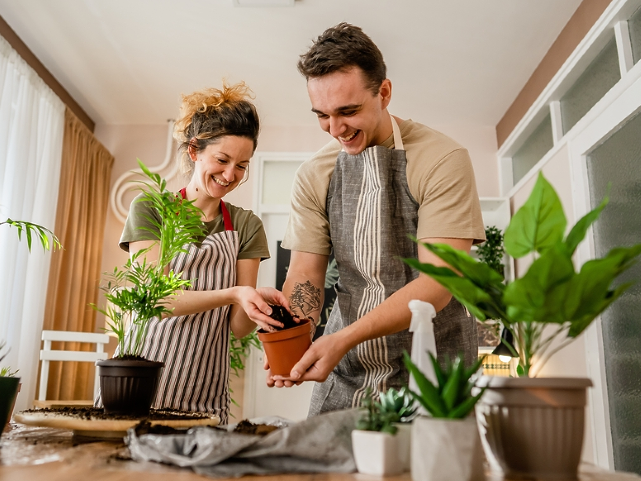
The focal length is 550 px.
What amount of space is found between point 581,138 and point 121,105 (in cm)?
329

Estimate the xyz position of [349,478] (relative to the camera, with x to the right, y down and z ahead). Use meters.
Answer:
(0.03, 0.27, 0.63)

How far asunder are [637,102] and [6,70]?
3.30m

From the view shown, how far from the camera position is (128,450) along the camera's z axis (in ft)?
2.44

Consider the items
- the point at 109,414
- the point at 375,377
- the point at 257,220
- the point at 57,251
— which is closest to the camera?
the point at 109,414

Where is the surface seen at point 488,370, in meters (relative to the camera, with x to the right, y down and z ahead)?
(1.18, 0.91, 3.98)

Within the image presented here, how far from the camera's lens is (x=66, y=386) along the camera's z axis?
150 inches

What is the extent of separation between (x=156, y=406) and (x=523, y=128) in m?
3.26

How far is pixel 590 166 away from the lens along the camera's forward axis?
2.96m

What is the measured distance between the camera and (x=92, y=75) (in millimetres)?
3874

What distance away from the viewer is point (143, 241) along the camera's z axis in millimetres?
1467

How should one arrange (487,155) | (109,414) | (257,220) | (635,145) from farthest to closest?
(487,155) > (635,145) > (257,220) > (109,414)

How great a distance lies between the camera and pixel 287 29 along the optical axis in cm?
333

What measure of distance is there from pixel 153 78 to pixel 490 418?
3.76m

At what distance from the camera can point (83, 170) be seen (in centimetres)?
412

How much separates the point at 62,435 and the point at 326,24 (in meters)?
2.88

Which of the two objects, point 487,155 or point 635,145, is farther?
point 487,155

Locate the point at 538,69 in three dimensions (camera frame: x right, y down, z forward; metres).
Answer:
(1.43, -1.13, 3.71)

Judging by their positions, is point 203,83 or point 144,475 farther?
point 203,83

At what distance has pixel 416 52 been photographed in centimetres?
357

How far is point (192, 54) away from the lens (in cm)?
360

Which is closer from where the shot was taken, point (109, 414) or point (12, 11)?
point (109, 414)

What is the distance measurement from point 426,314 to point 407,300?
0.40 meters
